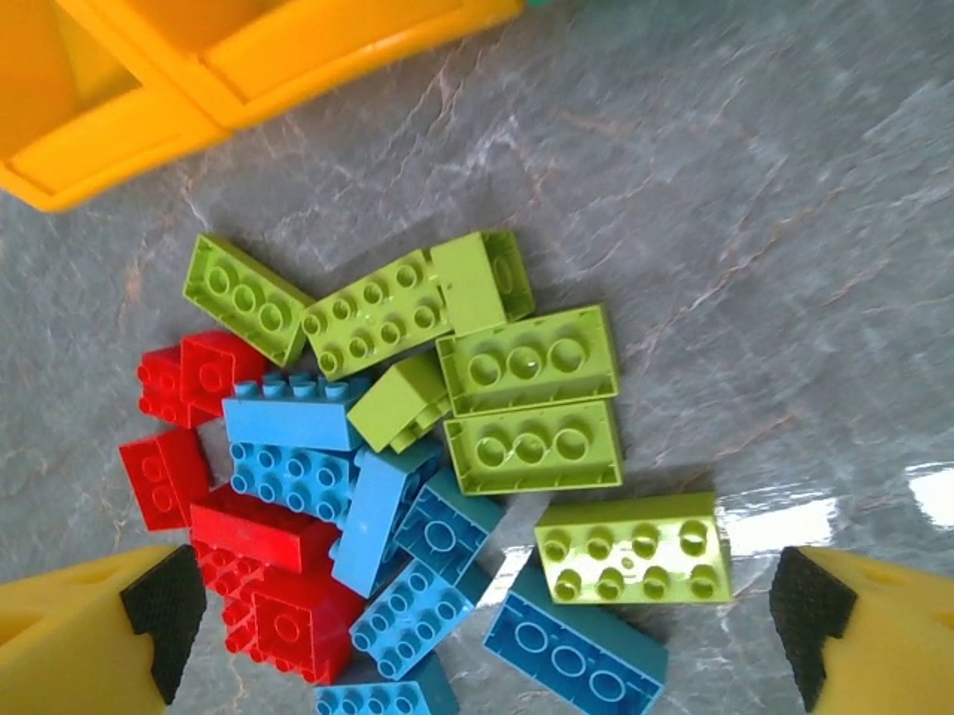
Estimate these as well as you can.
Q1. To stop the yellow-green brick seen at 650,550 from being pushed sideways into the blue brick seen at 449,525, which side of the yellow-green brick seen at 650,550 should a stopper go on, right or left, as the camera sees it?
A1. Left.

Q2. If this photo were flipped horizontally, would the yellow-green brick seen at 650,550 appear on the left or right side of the gripper?
A2. Left.

Q3. For an arm entering from the left edge of the camera's view, which of the small red studded plastic brick seen at 167,468 or the blue brick seen at 449,525 is first in line?
A3. The small red studded plastic brick.

Q4. Would shoving the small red studded plastic brick seen at 167,468 rightward bring it closer to the middle of the picture?
A4. Yes.

